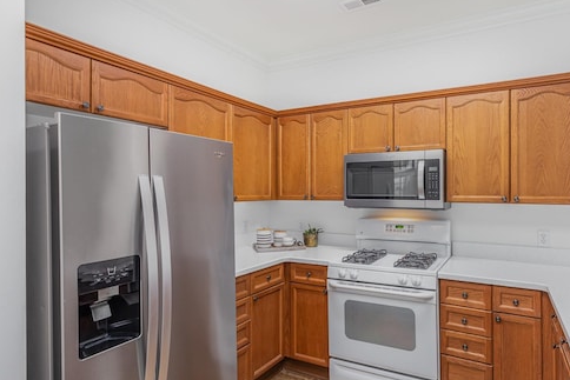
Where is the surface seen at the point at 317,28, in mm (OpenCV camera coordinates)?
(280, -1336, 3029)

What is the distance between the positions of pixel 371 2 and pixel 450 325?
2.28 meters

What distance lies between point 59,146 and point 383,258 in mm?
2181

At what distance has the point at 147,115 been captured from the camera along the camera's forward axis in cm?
227

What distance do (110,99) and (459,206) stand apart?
2.49 m

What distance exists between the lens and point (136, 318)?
1538 millimetres

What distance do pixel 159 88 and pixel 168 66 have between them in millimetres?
595

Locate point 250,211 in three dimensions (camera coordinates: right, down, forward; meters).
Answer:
(-0.32, 0.20, 3.48)

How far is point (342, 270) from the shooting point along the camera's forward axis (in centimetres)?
254

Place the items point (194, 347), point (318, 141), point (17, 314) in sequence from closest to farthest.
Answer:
point (17, 314) → point (194, 347) → point (318, 141)

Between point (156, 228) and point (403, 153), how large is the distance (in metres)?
1.83

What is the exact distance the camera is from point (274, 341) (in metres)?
2.78

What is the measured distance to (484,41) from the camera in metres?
2.69

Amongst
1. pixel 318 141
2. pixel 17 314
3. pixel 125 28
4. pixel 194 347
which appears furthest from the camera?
pixel 318 141

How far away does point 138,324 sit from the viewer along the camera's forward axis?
153cm

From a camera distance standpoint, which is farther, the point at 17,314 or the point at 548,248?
the point at 548,248

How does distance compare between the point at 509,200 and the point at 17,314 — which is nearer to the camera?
the point at 17,314

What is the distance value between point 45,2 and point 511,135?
115 inches

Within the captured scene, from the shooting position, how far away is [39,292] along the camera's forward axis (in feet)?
4.57

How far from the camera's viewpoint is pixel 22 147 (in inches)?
56.0

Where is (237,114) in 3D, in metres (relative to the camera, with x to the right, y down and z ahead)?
(-0.37, -0.60, 2.94)

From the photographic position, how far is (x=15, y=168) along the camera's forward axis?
55.0 inches

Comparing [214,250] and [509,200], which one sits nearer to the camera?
[214,250]
